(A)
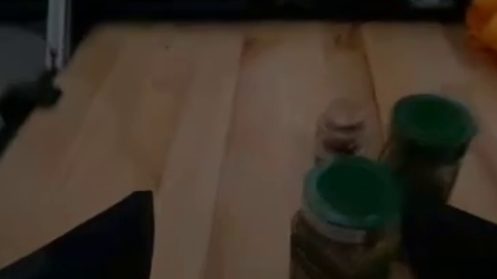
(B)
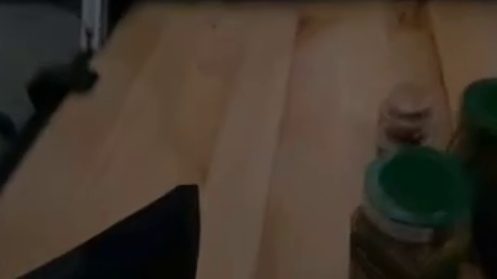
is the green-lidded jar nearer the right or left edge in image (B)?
Right.
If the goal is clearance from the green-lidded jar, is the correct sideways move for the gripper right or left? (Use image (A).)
Left.
